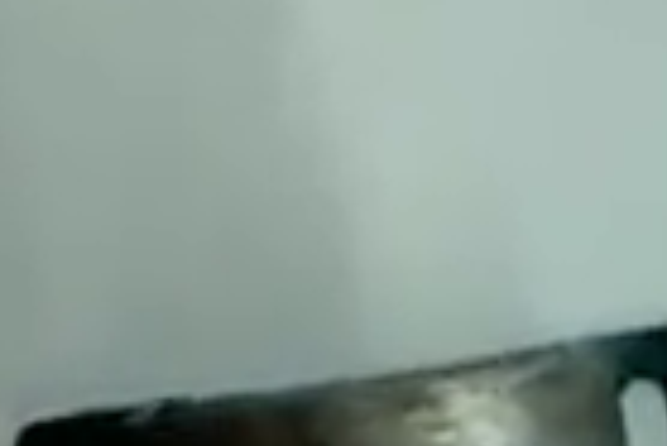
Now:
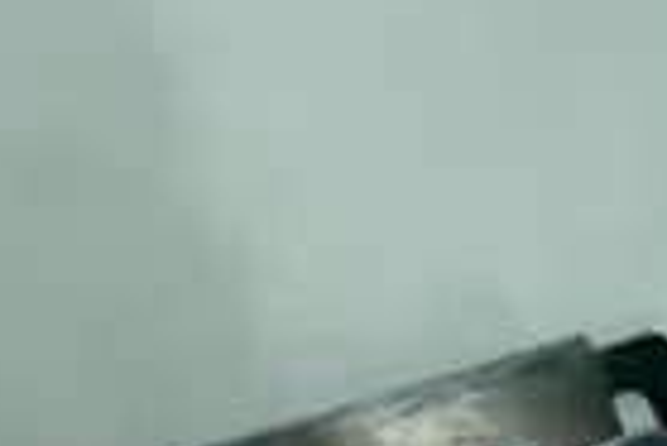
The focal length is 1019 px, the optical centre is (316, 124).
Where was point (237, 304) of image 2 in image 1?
[242, 223]
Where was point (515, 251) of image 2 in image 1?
[551, 207]
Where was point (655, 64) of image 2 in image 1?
out of view
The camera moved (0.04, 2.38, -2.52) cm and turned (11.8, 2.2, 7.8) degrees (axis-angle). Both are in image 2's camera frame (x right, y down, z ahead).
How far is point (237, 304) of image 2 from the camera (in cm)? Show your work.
Same point in image 1: (242, 223)
Lens distortion: small
Without the rotation = (242, 223) rotated by (-11.8, -2.2, -7.8) degrees = (228, 455)
Disparity in y = 455 - 304 = 151 px
Pixels from centre = 455 - 124 = 331 px
Depth = (focal length × move down - pixels from centre × move ahead) / disparity = (1019 × 2.38 - 331 × (-2.52)) / 151 = (2425.22 - (-834.12)) / 151 = 3259.34 / 151 = 21.6 cm
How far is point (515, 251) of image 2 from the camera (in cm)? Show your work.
Same point in image 1: (551, 207)
Lens distortion: small
Without the rotation = (551, 207) rotated by (-11.8, -2.2, -7.8) degrees = (542, 391)
Disparity in y = 391 - 251 = 140 px
Pixels from centre = 391 - 124 = 267 px
Depth = (focal length × move down - pixels from centre × move ahead) / disparity = (1019 × 2.38 - 267 × (-2.52)) / 140 = (2425.22 - (-672.84)) / 140 = 3098.06 / 140 = 22.1 cm
